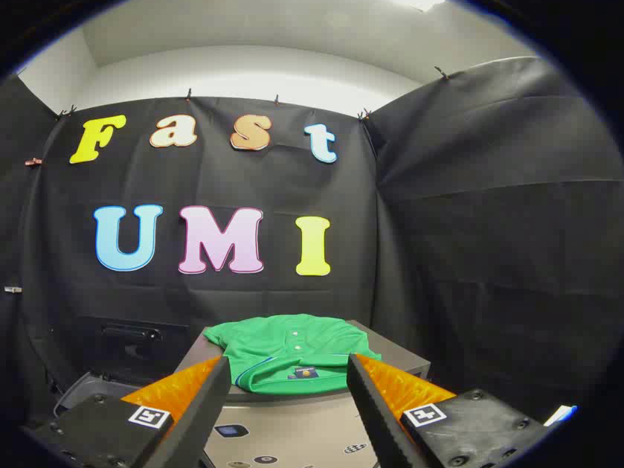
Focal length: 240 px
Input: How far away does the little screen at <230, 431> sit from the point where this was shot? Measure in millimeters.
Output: Around 205mm
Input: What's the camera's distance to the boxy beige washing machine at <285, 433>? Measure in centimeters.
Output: Around 21.6cm
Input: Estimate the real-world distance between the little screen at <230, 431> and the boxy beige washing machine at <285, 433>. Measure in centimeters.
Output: Around 7.7cm
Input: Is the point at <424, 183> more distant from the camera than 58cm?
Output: Yes
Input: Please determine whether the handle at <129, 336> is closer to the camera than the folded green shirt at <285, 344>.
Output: No
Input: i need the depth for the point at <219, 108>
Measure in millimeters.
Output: Around 1079mm
